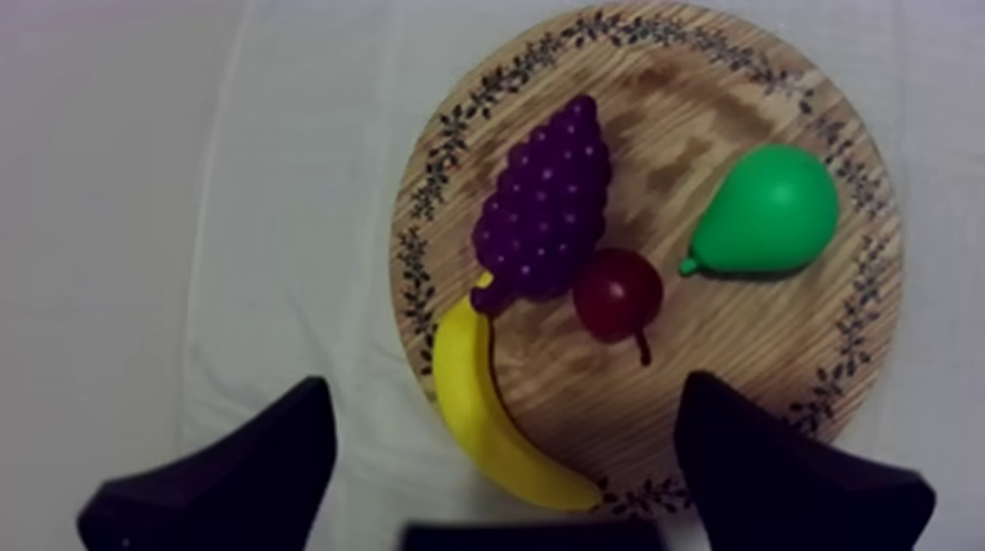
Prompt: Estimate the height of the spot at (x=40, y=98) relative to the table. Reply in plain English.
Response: Its height is 187 mm.

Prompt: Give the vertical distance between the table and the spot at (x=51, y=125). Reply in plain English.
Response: It's 170 mm up.

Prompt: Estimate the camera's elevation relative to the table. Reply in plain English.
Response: The camera is at 344 mm.

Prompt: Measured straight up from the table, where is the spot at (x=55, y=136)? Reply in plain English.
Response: Its height is 164 mm.

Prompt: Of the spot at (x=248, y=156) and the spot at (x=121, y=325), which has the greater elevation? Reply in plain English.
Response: It's the spot at (x=121, y=325).

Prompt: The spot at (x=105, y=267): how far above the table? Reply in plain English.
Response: It's 94 mm up.

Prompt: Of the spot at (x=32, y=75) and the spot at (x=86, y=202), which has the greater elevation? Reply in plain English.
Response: The spot at (x=32, y=75) is higher.

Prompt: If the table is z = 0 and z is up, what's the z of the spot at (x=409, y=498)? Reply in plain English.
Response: Its height is 0 mm.

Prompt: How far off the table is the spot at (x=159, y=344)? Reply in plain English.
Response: Its height is 26 mm.

